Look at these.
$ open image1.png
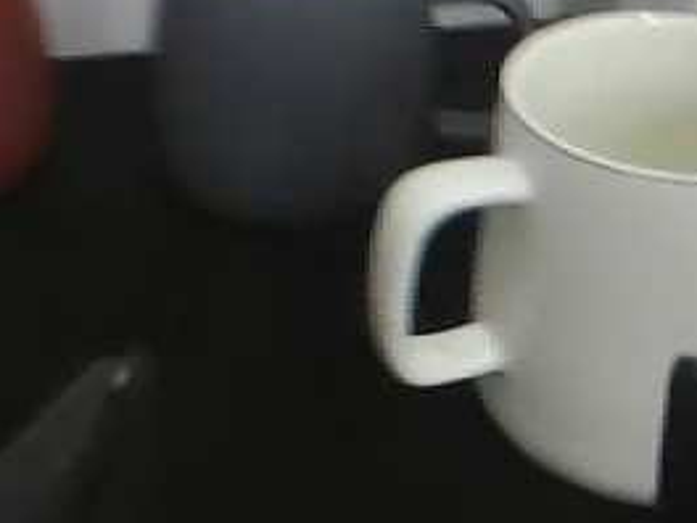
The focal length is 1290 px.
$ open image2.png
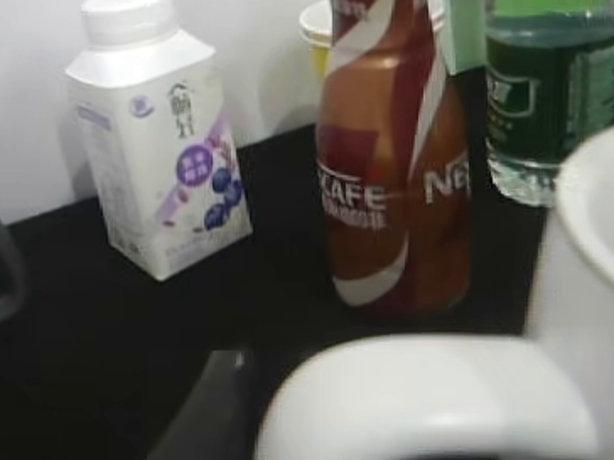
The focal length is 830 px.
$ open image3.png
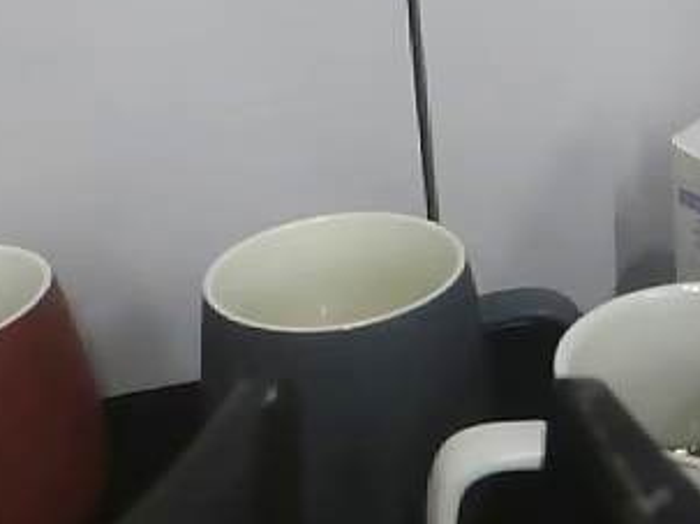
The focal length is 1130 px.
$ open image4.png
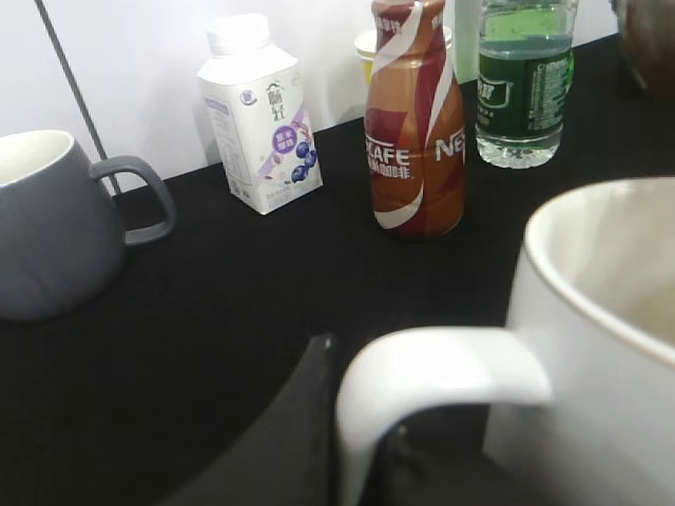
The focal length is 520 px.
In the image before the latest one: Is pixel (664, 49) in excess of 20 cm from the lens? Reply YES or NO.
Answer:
YES.
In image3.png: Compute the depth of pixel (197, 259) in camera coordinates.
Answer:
43.7 cm.
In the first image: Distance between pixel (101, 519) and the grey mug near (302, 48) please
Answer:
27.0 cm.
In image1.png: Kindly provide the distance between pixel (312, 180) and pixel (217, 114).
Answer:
3.4 cm.
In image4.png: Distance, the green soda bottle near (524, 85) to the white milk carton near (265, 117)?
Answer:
17.1 cm.
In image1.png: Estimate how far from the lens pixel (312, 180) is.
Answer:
37.8 cm.
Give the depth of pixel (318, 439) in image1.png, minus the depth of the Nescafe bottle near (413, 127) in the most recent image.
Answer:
4.2 cm.
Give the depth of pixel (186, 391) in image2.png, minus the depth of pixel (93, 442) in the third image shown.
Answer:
-6.9 cm.
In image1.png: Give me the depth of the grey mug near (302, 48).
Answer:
35.9 cm.
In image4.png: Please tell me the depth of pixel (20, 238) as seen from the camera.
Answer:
26.5 cm.
